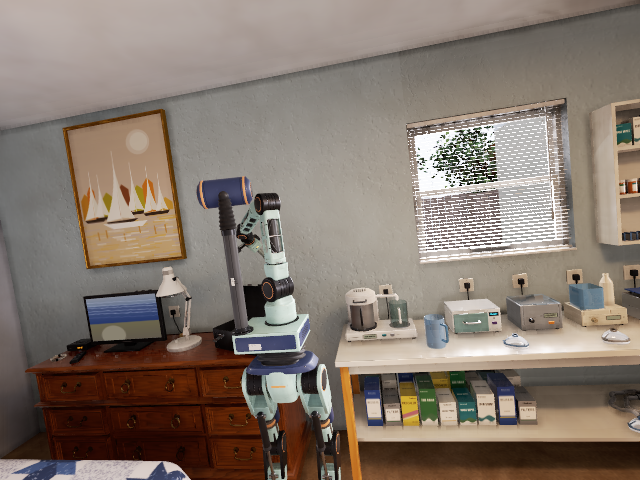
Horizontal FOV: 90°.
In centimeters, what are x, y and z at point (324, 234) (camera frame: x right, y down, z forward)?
(3.0, -3.7, 211.8)

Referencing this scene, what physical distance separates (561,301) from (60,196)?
11.600ft

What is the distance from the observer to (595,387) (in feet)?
6.17

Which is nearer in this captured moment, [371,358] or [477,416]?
[371,358]

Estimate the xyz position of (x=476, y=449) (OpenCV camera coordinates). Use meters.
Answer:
(0.939, 1.257, 1.907)

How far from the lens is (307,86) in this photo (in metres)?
2.05

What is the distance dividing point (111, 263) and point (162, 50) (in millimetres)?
1550

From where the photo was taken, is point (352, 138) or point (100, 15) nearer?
point (100, 15)

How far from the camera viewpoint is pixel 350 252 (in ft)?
6.89

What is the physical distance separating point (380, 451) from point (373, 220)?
1447 mm

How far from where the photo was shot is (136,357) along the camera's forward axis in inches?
76.89

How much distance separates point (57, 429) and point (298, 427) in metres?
1.52

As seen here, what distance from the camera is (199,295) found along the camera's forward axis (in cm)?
230.0

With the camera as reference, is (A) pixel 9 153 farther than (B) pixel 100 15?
Yes

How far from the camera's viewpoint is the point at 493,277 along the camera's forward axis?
1.98 meters

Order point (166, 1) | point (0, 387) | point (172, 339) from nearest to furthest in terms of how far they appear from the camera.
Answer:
point (166, 1) → point (172, 339) → point (0, 387)

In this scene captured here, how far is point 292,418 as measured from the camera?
190.9 centimetres

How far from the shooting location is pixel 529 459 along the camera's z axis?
70.48 inches

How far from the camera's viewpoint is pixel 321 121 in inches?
80.92

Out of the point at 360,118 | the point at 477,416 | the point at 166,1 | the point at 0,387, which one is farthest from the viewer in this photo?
the point at 0,387

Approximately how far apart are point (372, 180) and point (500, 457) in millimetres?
1789

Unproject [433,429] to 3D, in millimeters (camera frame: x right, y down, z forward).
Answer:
(604, 1009, 1692)

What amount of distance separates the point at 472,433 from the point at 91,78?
2857 millimetres
